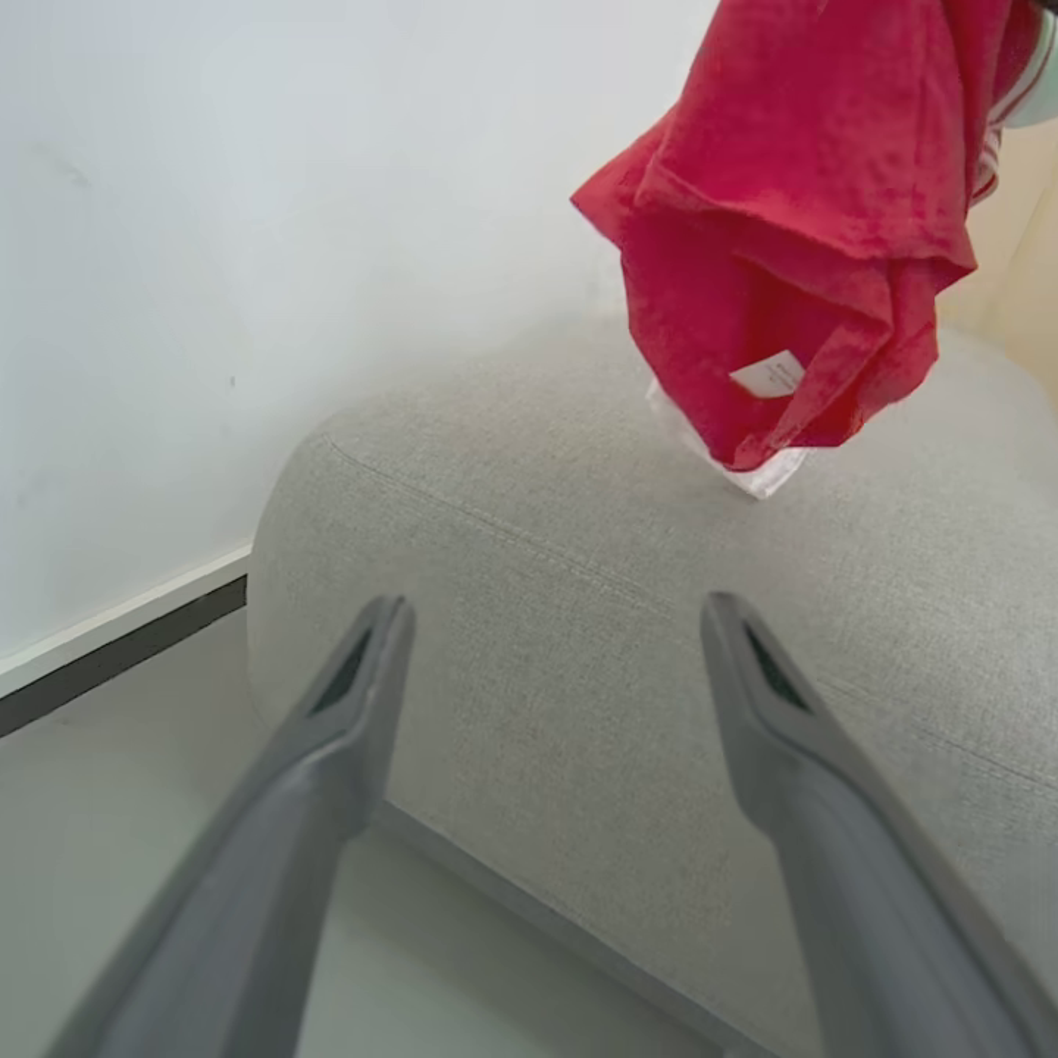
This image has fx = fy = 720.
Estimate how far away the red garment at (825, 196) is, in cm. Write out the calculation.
Physical size ≈ 12.6 cm
Endpoints: (684, 90), (946, 288)
Size in pixels = √((946 - 684)² + (288 - 90)²) = 328 px
Distance from the camera = focal length · physical size / size in pixels = 720 · 12.6 / 328 = 27.7 cm
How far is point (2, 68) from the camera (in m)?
0.40
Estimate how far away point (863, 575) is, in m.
0.38
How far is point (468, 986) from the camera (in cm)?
50.7
